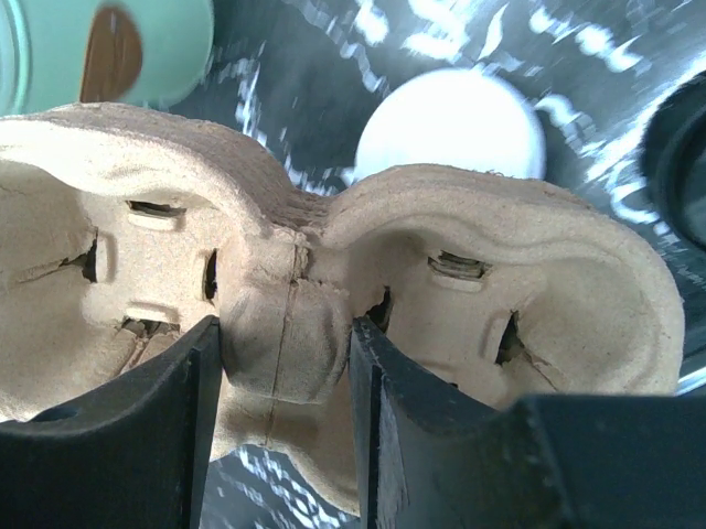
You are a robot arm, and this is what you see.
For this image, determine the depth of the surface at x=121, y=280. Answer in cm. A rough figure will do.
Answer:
17 cm
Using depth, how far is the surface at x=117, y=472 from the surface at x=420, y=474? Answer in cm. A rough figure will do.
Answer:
4 cm
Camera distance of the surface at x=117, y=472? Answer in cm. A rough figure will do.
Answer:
6 cm
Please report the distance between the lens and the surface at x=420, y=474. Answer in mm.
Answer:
64 mm
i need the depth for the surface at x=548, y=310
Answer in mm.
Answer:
155 mm
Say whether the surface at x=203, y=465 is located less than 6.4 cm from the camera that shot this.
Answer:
no
